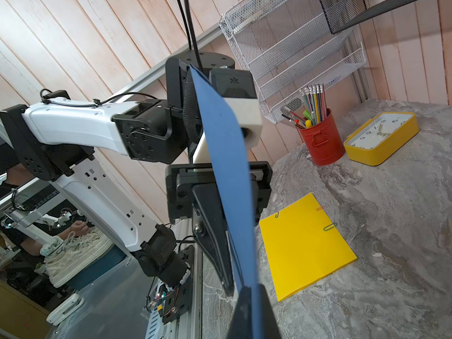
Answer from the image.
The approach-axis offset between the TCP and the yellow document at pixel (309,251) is 25.4 centimetres.
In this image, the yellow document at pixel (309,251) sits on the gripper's right.
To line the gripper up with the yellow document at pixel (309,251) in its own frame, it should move 10.3 centimetres right and 22.7 centimetres down.
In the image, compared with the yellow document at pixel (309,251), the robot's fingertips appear lower.
